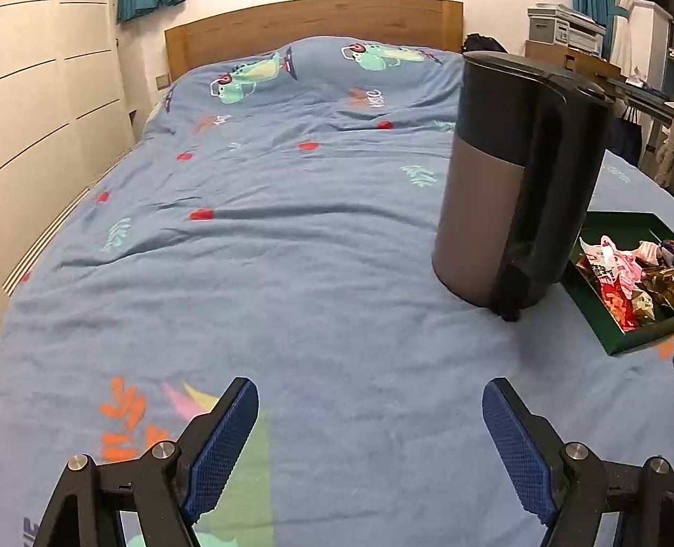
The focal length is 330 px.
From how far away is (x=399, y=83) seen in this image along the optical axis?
1018mm

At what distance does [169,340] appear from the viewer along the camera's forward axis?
30.3cm

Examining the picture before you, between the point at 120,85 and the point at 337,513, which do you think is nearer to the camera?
the point at 337,513

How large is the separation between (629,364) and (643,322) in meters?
0.072

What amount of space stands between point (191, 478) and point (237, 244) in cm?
36.9

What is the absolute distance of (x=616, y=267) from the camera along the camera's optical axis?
306 millimetres

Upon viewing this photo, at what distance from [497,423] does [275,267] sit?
309mm

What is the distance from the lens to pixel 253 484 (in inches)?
7.86

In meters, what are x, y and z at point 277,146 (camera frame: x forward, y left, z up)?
(0.681, 0.134, 0.278)

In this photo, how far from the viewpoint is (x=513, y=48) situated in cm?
143.9

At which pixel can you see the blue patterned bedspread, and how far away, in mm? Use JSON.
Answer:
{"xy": [258, 280], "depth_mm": 356}

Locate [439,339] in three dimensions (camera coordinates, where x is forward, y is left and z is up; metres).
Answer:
(0.279, -0.090, -0.058)

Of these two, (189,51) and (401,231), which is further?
(189,51)

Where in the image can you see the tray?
[661,334]

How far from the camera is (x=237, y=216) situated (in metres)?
0.459

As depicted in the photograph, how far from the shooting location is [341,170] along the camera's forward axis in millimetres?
549

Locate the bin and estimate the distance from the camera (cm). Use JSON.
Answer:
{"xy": [516, 184], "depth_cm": 22.8}

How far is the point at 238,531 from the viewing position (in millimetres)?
172

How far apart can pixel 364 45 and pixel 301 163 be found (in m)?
0.839

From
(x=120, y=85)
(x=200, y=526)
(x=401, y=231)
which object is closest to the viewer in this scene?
(x=200, y=526)
